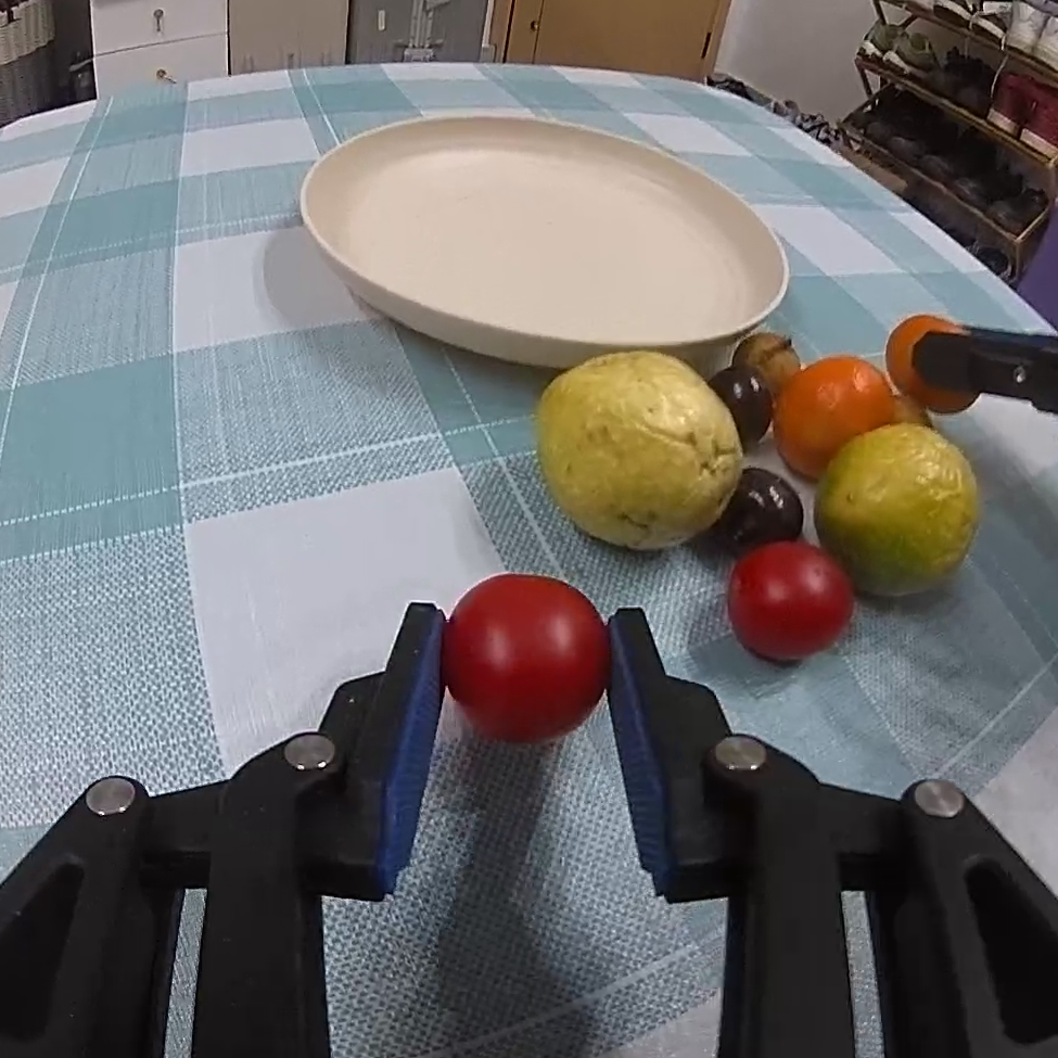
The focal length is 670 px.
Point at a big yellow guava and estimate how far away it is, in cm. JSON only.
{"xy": [638, 448], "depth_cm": 16.6}
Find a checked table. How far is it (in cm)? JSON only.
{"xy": [34, 381], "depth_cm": 20.8}
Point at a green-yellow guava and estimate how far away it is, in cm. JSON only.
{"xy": [896, 508], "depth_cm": 18.2}
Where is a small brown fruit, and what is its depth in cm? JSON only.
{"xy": [766, 356], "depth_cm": 24.2}
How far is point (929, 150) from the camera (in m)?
1.578
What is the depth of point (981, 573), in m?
0.216
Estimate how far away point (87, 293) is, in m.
0.249
